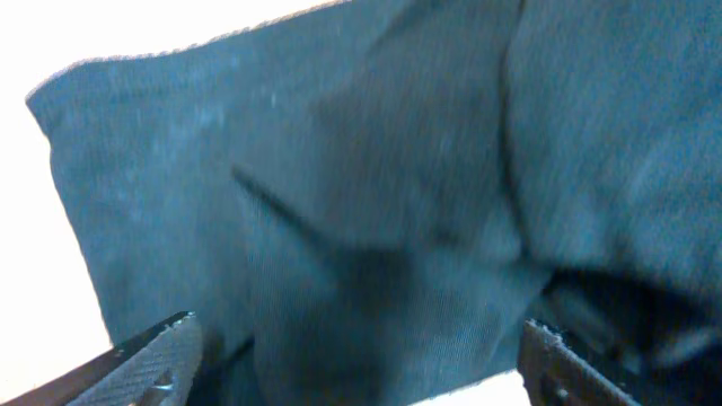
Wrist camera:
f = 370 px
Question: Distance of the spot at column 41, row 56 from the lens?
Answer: ~16.5 centimeters.

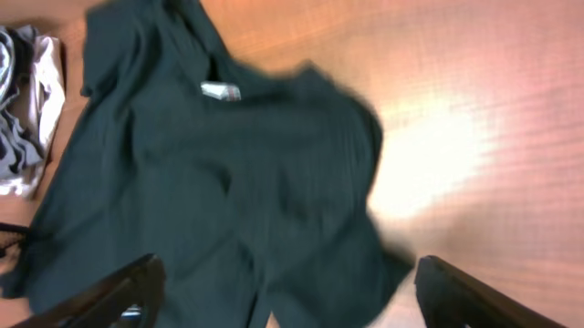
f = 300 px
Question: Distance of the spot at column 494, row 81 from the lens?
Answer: ~23.2 centimeters.

